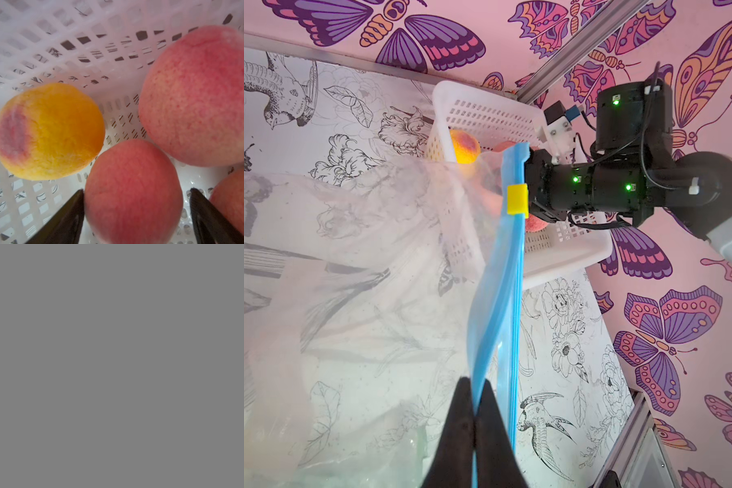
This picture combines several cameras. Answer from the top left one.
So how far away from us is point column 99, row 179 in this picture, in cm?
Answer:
8.2 centimeters
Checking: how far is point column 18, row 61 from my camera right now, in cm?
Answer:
9.6 centimeters
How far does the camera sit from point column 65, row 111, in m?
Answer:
0.092 meters
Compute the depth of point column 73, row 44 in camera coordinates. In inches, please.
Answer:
3.3 inches
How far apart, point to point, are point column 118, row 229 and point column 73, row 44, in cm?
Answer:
9.7 centimeters
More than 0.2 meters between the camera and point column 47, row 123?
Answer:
nope
